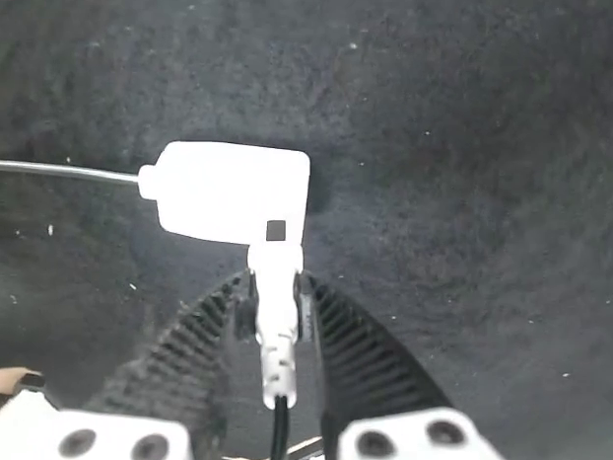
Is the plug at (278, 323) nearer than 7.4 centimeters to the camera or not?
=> no
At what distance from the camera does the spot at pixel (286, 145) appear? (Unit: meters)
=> 0.152 meters
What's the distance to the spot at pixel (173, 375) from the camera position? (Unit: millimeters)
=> 90 millimeters
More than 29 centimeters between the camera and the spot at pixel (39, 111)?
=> no
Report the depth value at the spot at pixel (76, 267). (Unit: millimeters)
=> 185 millimeters
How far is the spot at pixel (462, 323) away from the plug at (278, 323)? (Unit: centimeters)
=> 11.0 centimeters
